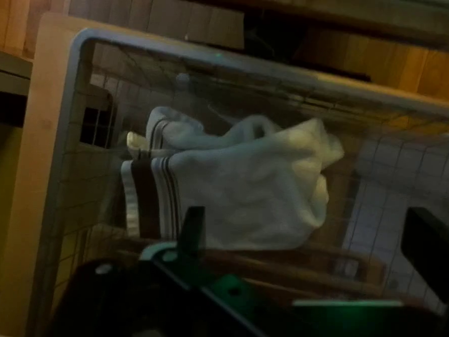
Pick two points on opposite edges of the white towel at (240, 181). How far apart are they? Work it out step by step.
Real size ≈ 29.0 cm
Edge pixels: (120, 172), (326, 188)
Size in pixels = sqrt((326 - 120)^2 + (188 - 172)^2) = 207 px
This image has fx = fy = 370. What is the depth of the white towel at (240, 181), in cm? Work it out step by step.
Depth = focal length * real size / size in pixels = 370 * 29.0 / 207 = 51.8 cm
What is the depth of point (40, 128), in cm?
38.7
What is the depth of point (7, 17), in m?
1.219
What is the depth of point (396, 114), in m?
0.395
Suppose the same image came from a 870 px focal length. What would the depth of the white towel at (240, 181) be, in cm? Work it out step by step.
Depth = focal length * real size / size in pixels = 870 * 29.0 / 207 = 121.9 cm
